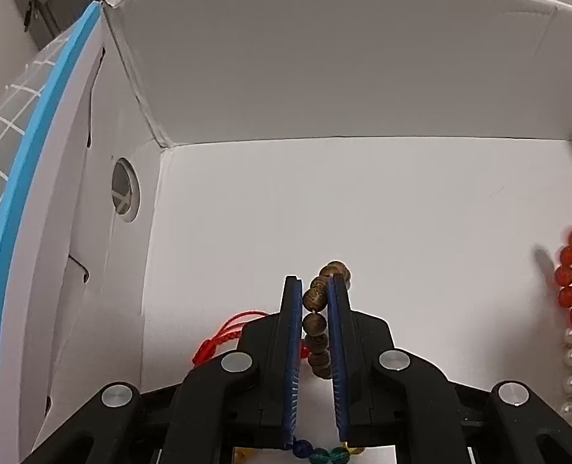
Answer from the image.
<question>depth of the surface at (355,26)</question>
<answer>About 166 mm from the camera.</answer>
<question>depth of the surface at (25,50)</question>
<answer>About 580 mm from the camera.</answer>
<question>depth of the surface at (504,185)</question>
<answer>About 228 mm from the camera.</answer>
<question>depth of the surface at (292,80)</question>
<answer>About 197 mm from the camera.</answer>
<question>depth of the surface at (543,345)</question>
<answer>About 181 mm from the camera.</answer>
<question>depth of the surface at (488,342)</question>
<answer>About 186 mm from the camera.</answer>
